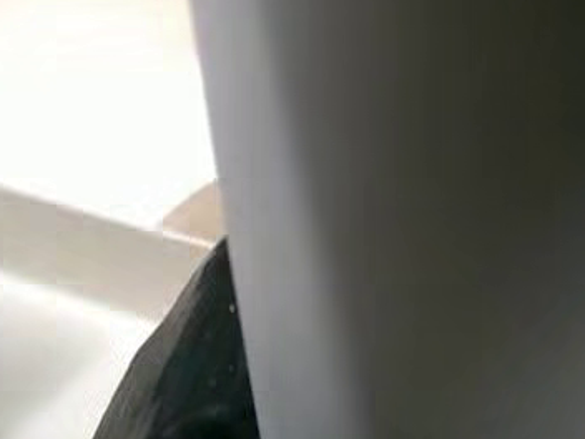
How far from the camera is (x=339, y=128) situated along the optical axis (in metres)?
0.045

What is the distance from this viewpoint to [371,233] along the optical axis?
1.84 inches

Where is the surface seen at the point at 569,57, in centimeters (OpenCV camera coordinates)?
(1.6, -0.9, 3.6)

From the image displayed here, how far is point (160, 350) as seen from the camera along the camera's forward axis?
0.238ft

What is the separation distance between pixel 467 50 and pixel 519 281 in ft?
0.053

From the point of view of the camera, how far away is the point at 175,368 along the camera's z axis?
6.8 cm

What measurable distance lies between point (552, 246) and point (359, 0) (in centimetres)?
2.0

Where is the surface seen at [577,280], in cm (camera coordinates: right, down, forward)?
(1.9, 0.4, 4.3)

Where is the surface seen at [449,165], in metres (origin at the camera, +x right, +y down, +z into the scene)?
(0.010, -0.003, 0.041)

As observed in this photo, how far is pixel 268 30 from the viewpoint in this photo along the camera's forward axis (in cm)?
4.6

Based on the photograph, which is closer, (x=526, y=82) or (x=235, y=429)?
(x=526, y=82)

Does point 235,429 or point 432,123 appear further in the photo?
point 235,429

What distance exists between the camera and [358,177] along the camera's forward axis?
4.5cm

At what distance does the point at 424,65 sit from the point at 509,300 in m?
0.017

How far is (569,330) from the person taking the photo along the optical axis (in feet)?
0.148

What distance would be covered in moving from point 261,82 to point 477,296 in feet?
0.072

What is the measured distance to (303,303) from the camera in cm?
5.7

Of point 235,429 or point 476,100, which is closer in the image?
point 476,100

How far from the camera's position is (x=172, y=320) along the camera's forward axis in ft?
0.248
